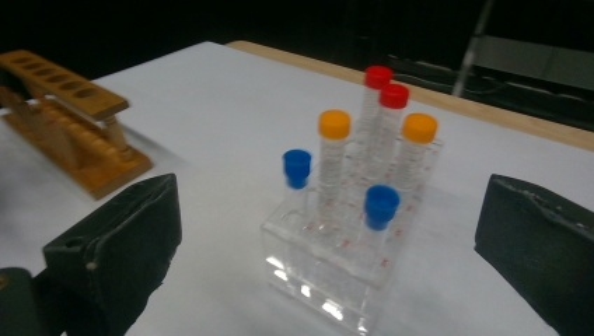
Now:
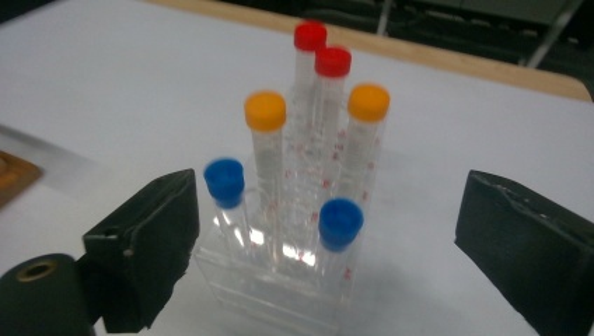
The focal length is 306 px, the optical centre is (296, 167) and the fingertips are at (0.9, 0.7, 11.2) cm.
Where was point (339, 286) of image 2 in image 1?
[375, 269]
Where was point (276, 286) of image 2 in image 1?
[323, 260]
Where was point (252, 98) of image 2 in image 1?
[326, 113]
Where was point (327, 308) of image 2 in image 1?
[363, 287]
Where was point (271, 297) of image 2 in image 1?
[316, 279]
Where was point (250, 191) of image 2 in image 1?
[311, 190]
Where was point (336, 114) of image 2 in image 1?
[393, 141]
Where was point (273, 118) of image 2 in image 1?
[340, 128]
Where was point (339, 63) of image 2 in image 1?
[398, 96]
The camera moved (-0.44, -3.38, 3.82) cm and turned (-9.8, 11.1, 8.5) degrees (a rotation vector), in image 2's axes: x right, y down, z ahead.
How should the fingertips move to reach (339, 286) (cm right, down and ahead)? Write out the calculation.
Same point in image 1: (375, 269)
Lens distortion: small
With the camera's turn undone = (375, 269) rotated by (9.8, -11.1, -8.5) degrees = (322, 204)
Parallax in y = 204 - 286 = -82 px
Pixels from centre = 204 - 167 = 37 px
Depth = (focal length * move down - pixels from centre * move ahead) / parallax = (306 * (-3.38) - 37 * 3.82) / (-82) = (-1034.28 - 141.34) / (-82) = -1175.62 / (-82) = 14.3 cm
Right of the camera = (x - centre x) * depth / focal length = (339 - 296) * 14.3 / 306 = 2.0 cm
Down from the camera = (y - centre y) * depth / focal length = (286 - 167) * 14.3 / 306 = 5.6 cm
From the fingertips = (right, down, depth) - fingertips = (2.0, 5.6, 14.3) - (0.9, 0.7, 11.2) = (1.1, 4.9, 3.1) cm
Between the fingers? no
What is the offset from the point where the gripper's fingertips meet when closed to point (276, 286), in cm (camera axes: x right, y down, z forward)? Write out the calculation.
Same point in image 1: (323, 260)
Lens distortion: small
With the camera's turn undone = (323, 260) rotated by (9.8, -11.1, -8.5) degrees = (273, 205)
Parallax in y = 205 - 286 = -81 px
Pixels from centre = 205 - 167 = 38 px
Depth = (focal length * move down - pixels from centre * move ahead) / parallax = (306 * (-3.38) - 38 * 3.82) / (-81) = (-1034.28 - 145.16) / (-81) = -1179.44 / (-81) = 14.6 cm
Right of the camera = (x - centre x) * depth / focal length = (276 - 296) * 14.6 / 306 = -1.0 cm
Down from the camera = (y - centre y) * depth / focal length = (286 - 167) * 14.6 / 306 = 5.7 cm
From the fingertips = (right, down, depth) - fingertips = (-1.0, 5.7, 14.6) - (0.9, 0.7, 11.2) = (-1.9, 5.0, 3.4) cm
Between the fingers? no
